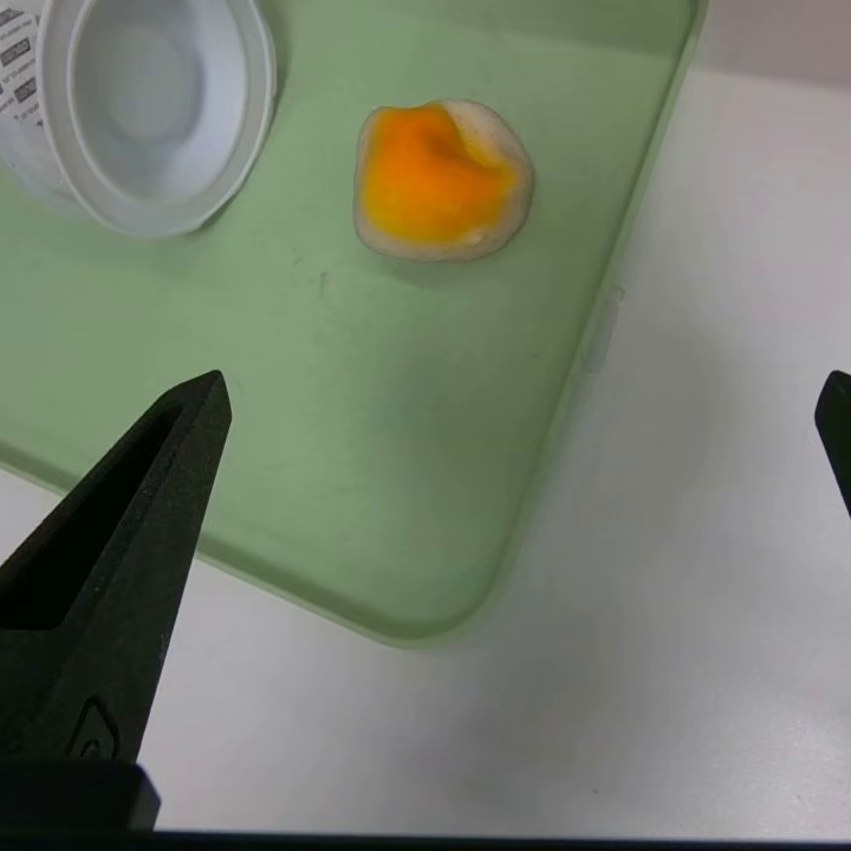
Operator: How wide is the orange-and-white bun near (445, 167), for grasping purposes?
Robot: Roughly 2.3 inches.
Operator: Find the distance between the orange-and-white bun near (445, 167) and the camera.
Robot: Roughly 9.7 inches.
